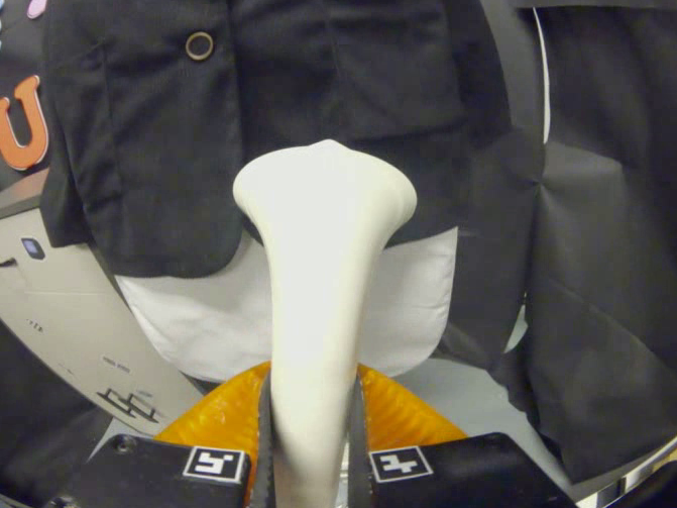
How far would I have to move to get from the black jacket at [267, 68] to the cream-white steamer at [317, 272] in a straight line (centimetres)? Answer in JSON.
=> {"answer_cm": 17.3}
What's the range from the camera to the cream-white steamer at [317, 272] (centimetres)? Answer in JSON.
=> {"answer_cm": 12.5}
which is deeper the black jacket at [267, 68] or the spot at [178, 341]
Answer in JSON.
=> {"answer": "spot at [178, 341]"}
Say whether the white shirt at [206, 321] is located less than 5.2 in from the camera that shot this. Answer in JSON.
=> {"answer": false}
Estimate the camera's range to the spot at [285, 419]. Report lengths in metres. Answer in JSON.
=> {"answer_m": 0.103}
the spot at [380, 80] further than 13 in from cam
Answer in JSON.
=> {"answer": false}
